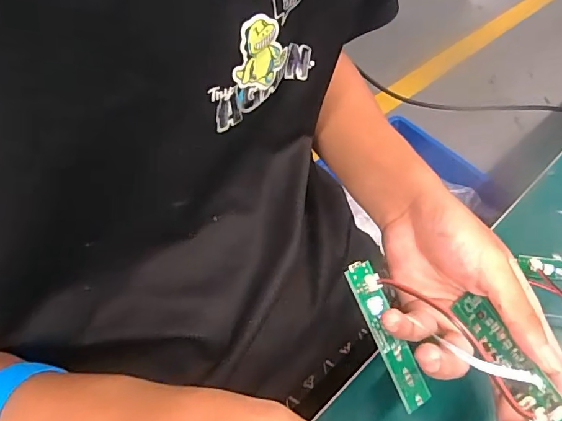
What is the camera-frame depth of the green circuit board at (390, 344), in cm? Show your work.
Edge pixels: (355, 261), (420, 406)
True size parallel to the image plane ≈ 9.1 cm
Apparent size = √((420 - 355)² + (406 - 261)²) = 159 px
Focal length ≈ 440 px
Depth = focal length · true size / apparent size = 440 · 9.1 / 159 = 25.2 cm
